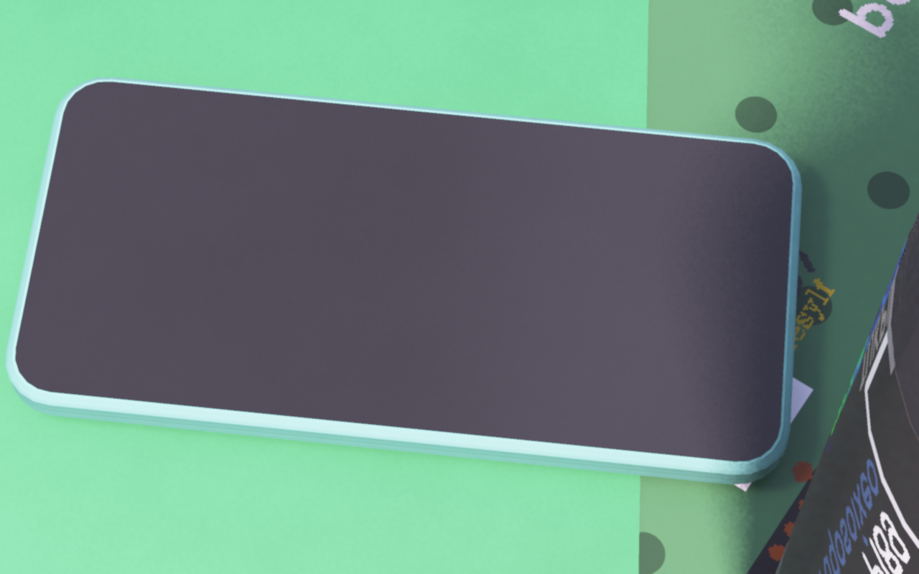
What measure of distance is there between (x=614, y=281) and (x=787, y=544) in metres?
0.078

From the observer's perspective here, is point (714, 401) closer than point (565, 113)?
Yes

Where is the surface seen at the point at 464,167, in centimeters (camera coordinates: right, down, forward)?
(0.1, -2.3, 47.1)

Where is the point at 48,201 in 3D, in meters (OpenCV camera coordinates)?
(-0.080, -0.016, 0.467)

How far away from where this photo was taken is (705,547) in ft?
1.466

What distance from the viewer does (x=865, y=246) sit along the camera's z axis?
47.4 centimetres

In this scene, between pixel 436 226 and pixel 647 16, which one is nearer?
pixel 436 226

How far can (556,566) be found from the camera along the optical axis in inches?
17.50

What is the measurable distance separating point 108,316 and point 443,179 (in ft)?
0.230

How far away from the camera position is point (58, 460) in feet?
1.485

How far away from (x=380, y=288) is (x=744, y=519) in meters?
0.081

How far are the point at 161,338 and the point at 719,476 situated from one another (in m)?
0.108

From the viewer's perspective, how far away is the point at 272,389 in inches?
17.73

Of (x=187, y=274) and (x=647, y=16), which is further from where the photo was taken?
(x=647, y=16)

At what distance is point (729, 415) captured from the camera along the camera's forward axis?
0.449 meters

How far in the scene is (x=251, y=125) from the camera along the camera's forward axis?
0.475 meters

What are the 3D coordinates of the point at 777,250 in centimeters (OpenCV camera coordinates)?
(6.1, -0.7, 46.4)

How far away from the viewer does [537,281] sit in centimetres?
46.1

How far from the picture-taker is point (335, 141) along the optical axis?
473 mm

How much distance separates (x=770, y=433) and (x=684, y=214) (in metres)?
0.048

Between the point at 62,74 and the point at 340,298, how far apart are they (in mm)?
79
